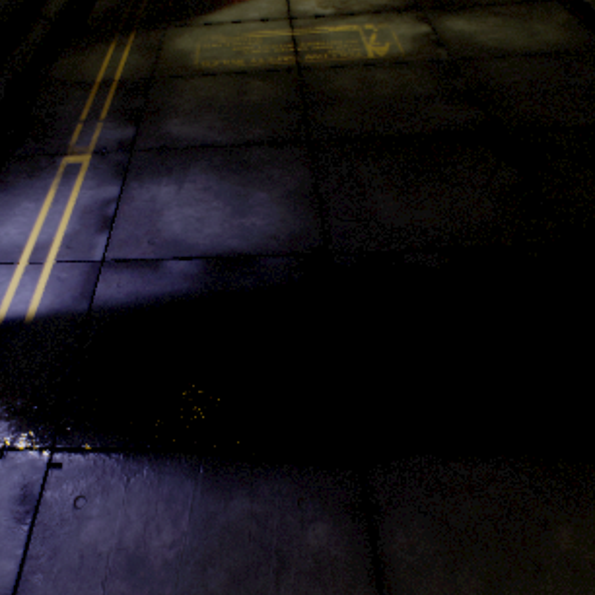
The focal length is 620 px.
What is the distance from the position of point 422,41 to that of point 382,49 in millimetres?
463

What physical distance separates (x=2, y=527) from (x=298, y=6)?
23.1 feet

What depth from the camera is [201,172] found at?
4907 millimetres

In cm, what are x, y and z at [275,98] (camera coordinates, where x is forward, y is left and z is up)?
(589, 26, 189)

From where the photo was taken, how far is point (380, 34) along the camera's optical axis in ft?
23.1

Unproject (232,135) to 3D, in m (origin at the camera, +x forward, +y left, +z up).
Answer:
(5.36, 0.60, 1.42)

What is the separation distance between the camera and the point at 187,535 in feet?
8.80

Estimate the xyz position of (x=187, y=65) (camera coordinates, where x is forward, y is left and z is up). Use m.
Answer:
(6.50, 1.21, 2.48)

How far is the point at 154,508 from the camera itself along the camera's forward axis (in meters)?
2.76

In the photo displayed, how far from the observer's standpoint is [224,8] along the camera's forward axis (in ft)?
25.6

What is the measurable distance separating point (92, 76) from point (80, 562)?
5.29 m

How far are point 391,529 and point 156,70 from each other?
5.32m

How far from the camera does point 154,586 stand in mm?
2511

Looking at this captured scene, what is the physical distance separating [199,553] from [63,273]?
2.16 meters

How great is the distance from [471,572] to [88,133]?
15.0ft

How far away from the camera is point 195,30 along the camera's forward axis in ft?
23.8

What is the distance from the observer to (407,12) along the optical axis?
24.7ft

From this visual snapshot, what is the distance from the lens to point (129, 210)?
450 cm
